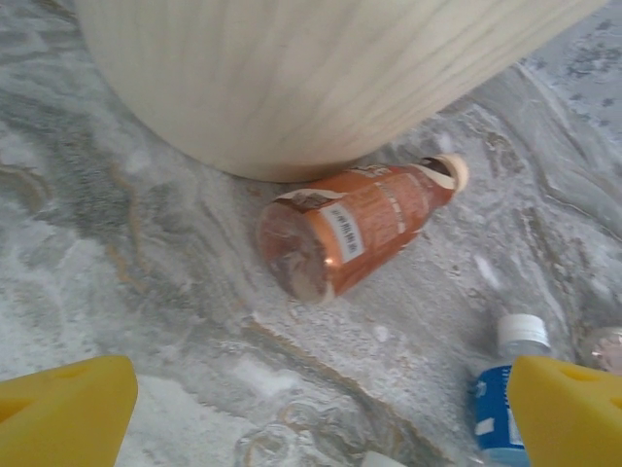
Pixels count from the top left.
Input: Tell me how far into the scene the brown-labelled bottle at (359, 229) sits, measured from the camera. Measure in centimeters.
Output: Depth: 18.3 centimeters.
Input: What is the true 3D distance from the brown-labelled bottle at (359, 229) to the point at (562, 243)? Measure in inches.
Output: It comes to 10.7 inches.
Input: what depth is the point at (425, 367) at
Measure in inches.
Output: That's 9.9 inches.
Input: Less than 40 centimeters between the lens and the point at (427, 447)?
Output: yes
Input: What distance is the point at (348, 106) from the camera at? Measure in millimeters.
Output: Roughly 150 millimeters.
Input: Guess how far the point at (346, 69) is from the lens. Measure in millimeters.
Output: It's 127 millimeters away.
